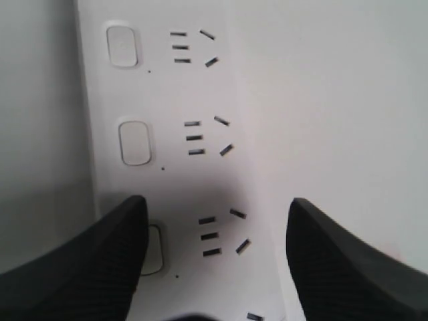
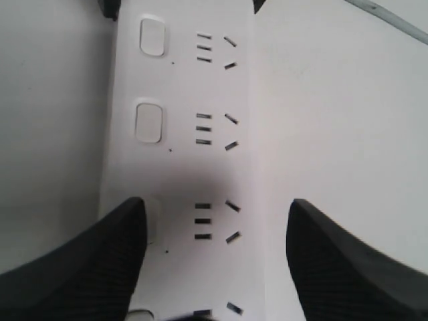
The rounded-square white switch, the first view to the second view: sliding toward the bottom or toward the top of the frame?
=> toward the bottom
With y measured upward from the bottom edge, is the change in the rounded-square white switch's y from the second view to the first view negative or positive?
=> positive
